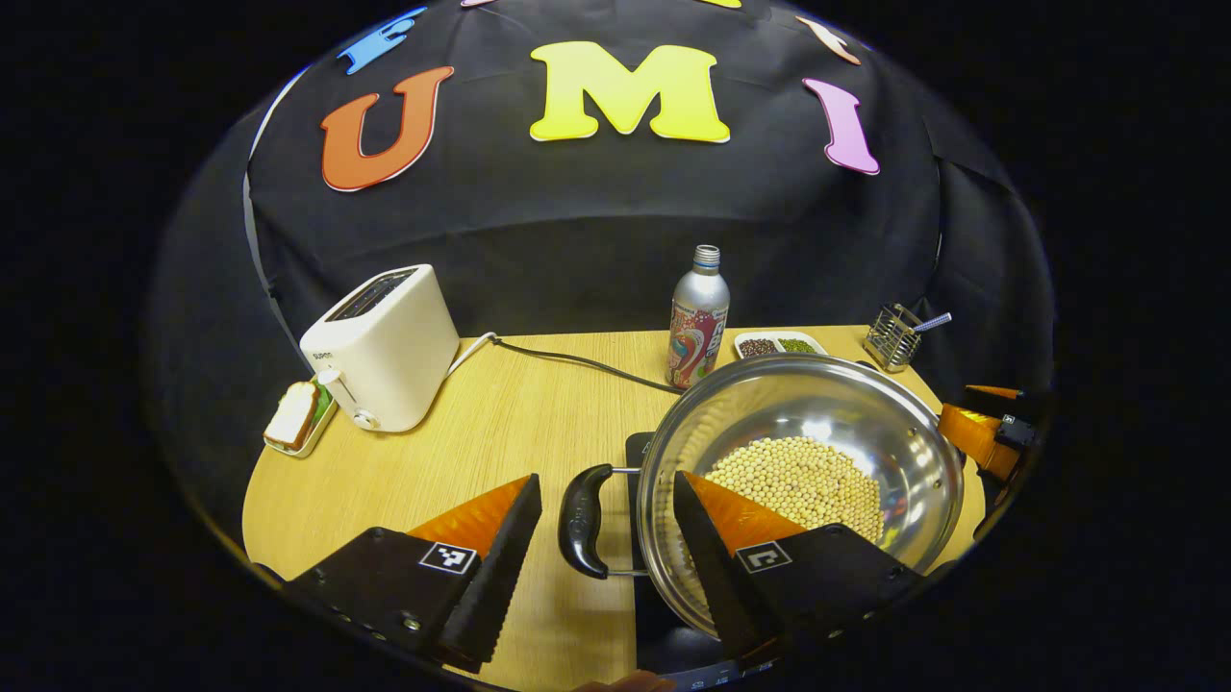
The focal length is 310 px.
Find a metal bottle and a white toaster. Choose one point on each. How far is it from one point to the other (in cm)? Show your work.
Metal bottle: at (698, 317), depth ≈ 30.4 cm
White toaster: at (385, 346), depth ≈ 26.3 cm
Difference across the image ≈ 33.3 cm
Depth difference = 30.4 - 26.3 = 4.1 cm
Total distance = sqrt(difference across the image^2 + depth difference^2) = sqrt(33.3^2 + 4.1^2) = 33.6 cm
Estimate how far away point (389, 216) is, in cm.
40.3
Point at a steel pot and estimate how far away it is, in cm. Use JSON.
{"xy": [817, 404], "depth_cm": 22.2}
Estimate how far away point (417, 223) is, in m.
0.429
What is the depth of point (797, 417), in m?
0.228
